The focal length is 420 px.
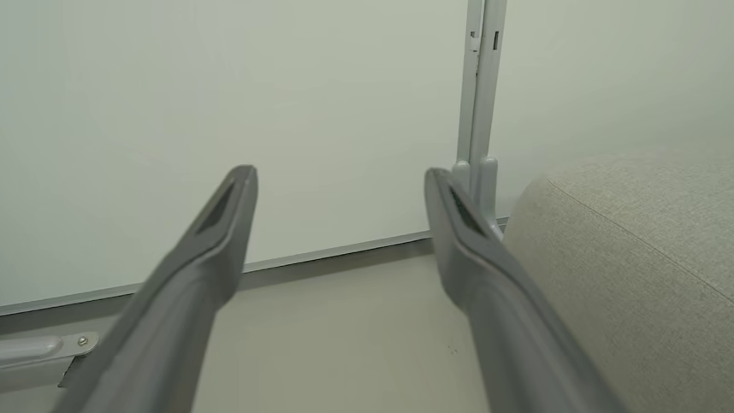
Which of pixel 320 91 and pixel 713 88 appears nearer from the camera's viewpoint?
pixel 320 91

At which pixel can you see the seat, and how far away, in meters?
(704, 274), 0.434 meters

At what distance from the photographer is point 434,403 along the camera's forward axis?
691mm

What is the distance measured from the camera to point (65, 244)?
0.703 metres

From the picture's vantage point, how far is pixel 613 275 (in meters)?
0.500

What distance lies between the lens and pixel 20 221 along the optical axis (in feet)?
2.158

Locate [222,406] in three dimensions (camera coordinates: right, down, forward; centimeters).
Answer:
(-22.6, 31.2, 67.4)

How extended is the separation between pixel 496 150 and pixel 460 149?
8.7cm

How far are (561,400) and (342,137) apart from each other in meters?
0.742

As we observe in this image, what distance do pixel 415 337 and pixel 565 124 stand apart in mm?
557

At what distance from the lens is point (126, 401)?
0.058 meters

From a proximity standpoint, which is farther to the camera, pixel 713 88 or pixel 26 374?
pixel 713 88

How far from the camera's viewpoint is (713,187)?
0.528m

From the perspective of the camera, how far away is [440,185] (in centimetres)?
10.0

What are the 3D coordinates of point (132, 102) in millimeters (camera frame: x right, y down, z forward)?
(-378, -167, 630)

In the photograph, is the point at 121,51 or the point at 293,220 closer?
the point at 121,51

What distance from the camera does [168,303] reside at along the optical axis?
69mm

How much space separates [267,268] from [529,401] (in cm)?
93.5
